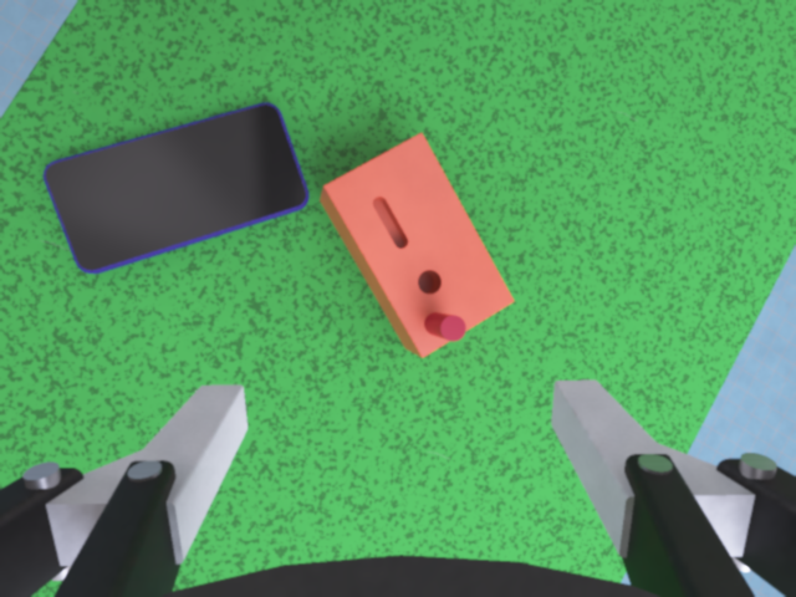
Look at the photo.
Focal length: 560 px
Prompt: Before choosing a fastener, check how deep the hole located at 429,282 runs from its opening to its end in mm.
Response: Approx. 21 millimeters

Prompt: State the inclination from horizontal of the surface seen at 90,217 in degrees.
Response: Approx. 0 deg

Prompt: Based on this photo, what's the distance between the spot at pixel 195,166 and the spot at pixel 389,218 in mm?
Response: Approx. 126 millimeters

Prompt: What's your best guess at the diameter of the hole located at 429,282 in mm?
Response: Approx. 14 millimeters

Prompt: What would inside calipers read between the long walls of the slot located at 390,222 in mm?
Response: Approx. 8 millimeters

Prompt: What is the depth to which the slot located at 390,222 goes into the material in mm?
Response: Approx. 13 millimeters

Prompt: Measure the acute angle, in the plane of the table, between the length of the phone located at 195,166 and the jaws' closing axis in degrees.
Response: Approx. 18 deg

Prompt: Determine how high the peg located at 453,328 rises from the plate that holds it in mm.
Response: Approx. 38 millimeters

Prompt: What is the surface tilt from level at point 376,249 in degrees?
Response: Approx. 0 deg

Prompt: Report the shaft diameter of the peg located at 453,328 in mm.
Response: Approx. 14 millimeters

